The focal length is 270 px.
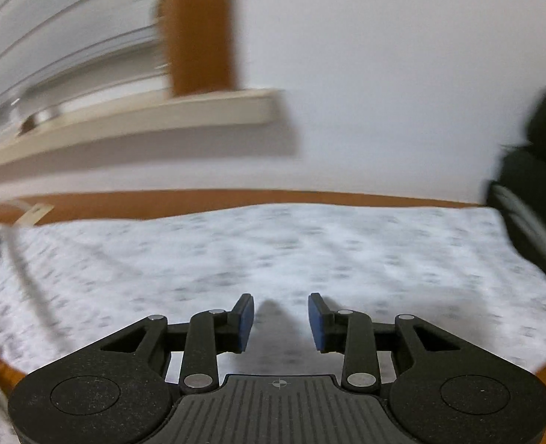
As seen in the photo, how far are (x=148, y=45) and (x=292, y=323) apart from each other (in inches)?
13.71

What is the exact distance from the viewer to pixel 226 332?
89 mm

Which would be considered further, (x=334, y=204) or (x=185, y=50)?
(x=334, y=204)

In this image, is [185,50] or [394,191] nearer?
[185,50]

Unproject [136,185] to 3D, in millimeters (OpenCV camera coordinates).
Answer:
(-170, -47, 314)

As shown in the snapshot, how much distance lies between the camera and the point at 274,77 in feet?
0.77

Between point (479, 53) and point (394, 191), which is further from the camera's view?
point (394, 191)

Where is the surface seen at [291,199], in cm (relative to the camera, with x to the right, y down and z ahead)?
(2.0, -2.4, 28.9)

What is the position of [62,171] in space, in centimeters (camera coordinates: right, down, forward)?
(-30.2, -7.7, 31.0)

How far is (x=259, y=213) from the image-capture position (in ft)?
0.85

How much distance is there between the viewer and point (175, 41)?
0.673 ft

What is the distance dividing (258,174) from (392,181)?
0.489 feet

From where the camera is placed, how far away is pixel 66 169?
308 mm

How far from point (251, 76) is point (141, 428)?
266 millimetres

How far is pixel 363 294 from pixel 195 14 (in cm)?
26.9

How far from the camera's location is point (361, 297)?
176 mm

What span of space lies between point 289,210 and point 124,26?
1.067 feet

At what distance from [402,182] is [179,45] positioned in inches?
10.65

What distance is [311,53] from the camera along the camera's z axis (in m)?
0.22

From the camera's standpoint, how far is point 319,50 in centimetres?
21.6

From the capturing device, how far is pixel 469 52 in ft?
0.60
